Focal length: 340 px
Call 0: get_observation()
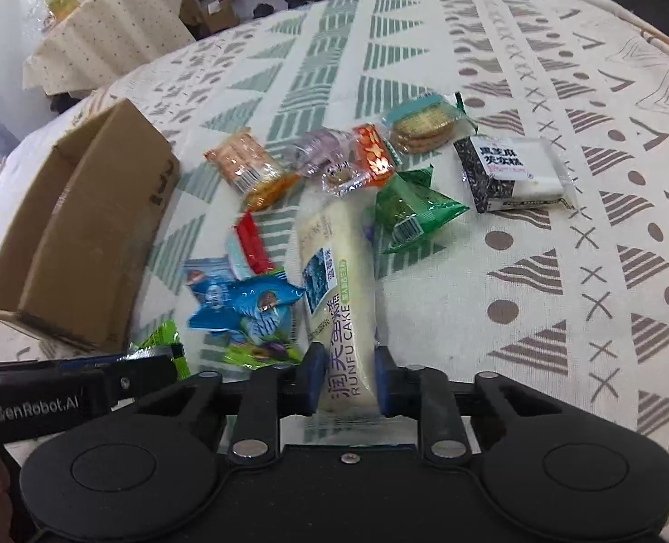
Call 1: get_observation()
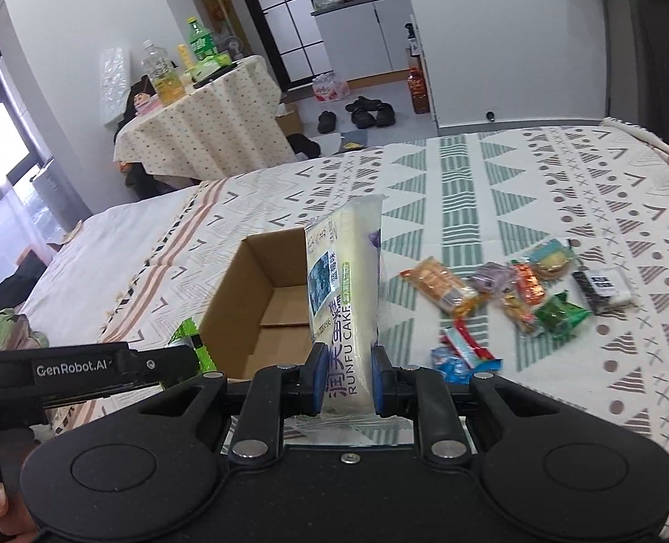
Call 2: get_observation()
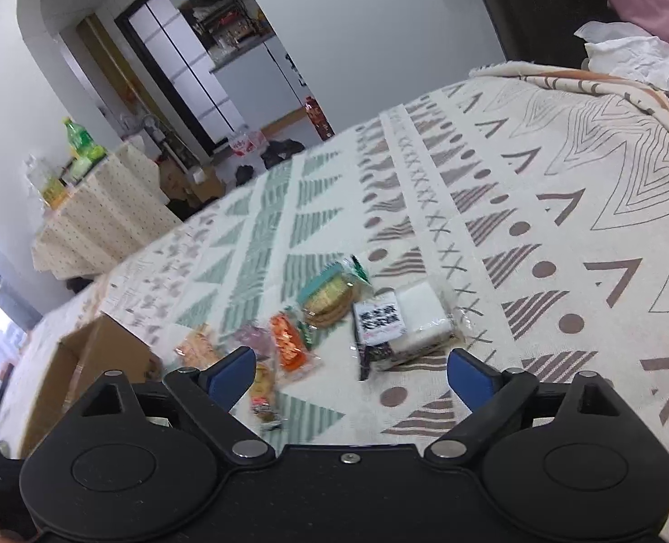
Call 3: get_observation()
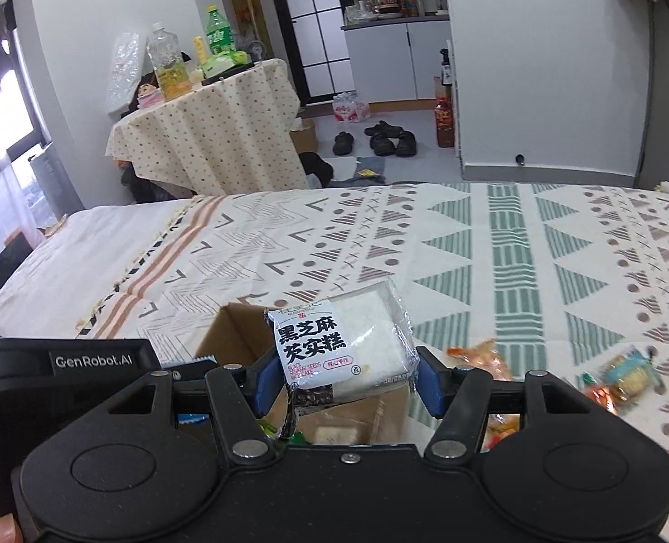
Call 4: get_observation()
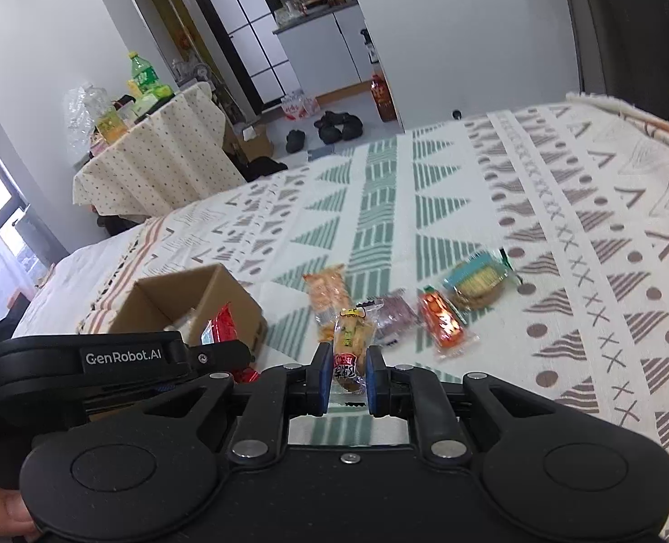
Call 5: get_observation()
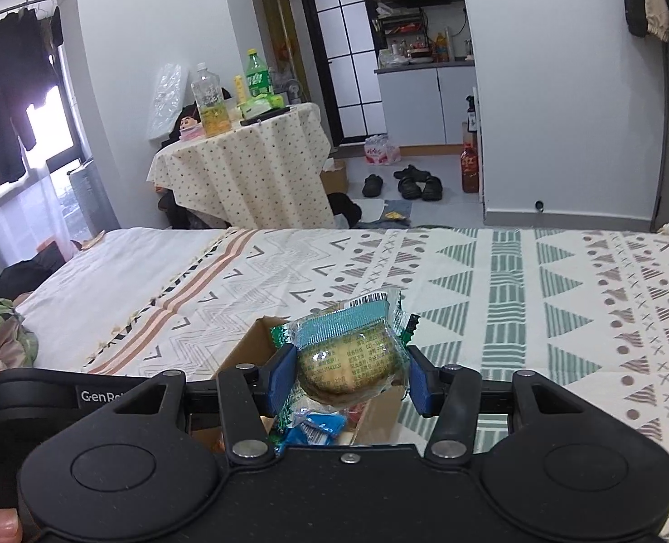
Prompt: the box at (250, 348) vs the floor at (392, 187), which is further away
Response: floor

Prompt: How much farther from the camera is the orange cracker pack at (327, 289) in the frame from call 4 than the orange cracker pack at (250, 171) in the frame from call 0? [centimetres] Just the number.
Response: 9.9

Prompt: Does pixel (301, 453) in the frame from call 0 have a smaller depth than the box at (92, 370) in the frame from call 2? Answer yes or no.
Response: yes

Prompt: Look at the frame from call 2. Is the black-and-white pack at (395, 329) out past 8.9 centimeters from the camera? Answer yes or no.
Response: yes

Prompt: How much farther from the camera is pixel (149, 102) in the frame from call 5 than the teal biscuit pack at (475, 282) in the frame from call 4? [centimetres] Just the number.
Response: 116.6

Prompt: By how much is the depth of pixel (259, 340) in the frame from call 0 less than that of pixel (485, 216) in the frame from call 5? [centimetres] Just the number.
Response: 132.0

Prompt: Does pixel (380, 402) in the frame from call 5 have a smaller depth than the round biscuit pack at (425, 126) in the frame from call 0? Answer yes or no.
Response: no

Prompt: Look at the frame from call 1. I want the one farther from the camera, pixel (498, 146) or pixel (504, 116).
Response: pixel (504, 116)

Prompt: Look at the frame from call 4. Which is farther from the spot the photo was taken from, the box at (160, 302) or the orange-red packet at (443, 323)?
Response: box

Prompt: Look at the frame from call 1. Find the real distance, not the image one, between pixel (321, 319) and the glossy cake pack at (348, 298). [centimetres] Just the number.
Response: 1.5

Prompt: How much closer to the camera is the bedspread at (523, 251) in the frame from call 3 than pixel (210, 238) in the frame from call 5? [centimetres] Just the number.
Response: 44.6

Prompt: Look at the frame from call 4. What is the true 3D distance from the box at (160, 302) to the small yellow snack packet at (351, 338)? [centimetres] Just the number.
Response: 32.3

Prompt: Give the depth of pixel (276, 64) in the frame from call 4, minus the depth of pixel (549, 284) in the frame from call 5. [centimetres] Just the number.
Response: 232.2

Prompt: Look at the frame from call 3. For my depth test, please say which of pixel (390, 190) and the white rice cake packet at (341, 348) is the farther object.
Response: pixel (390, 190)

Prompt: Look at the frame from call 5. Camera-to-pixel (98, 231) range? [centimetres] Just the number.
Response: 194.8

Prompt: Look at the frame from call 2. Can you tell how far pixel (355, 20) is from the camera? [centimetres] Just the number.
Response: 112.4

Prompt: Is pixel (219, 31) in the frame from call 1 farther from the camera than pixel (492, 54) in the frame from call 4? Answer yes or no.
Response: yes

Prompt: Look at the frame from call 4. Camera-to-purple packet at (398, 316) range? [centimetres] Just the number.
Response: 27.5

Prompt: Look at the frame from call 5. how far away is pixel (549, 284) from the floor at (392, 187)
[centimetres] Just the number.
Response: 172.9

